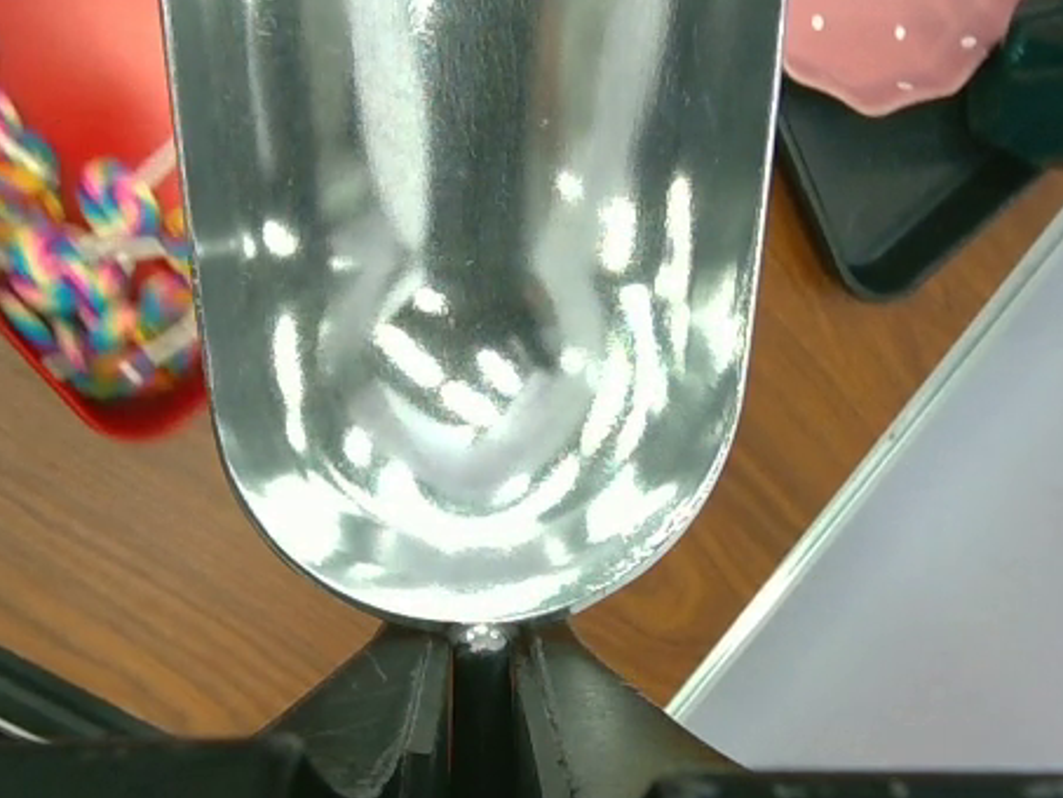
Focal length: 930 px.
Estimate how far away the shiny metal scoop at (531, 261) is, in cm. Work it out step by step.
True span ≈ 6.0 cm
Edge pixels: (195, 261), (759, 261)
Span in pixels = 759 − 195 = 564 px
Depth = focal length × true span ÷ span in pixels = 930 × 6.0 ÷ 564 = 9.9 cm
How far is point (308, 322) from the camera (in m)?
0.098
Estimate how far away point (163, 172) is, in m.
0.324
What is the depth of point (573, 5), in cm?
8.8
